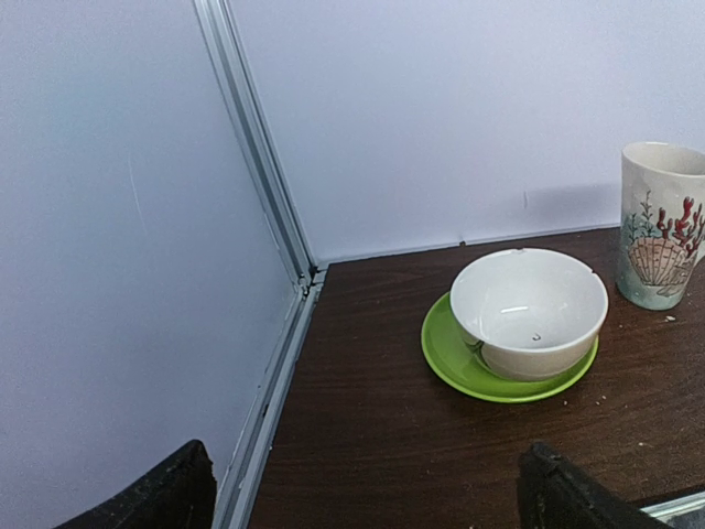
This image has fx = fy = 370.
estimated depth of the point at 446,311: 0.328 m
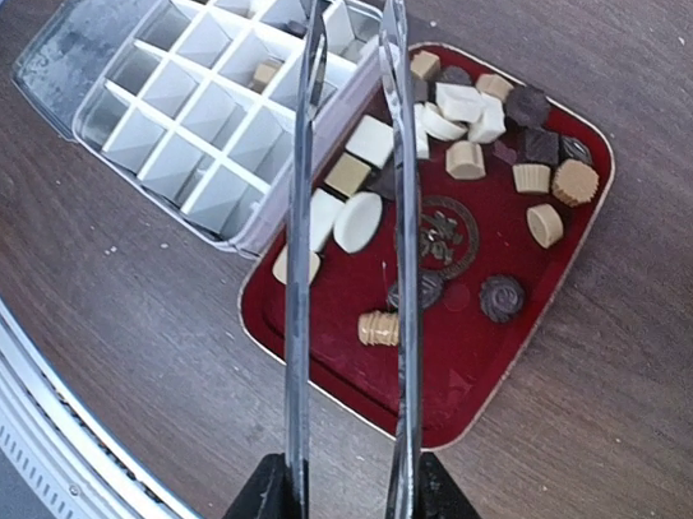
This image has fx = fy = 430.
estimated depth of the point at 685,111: 0.256 m
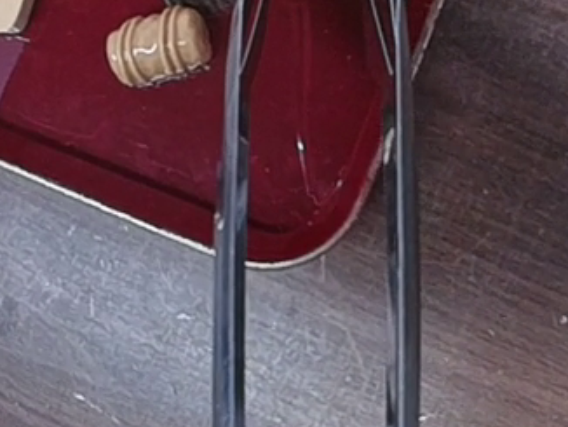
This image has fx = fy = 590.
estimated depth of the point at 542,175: 0.177 m
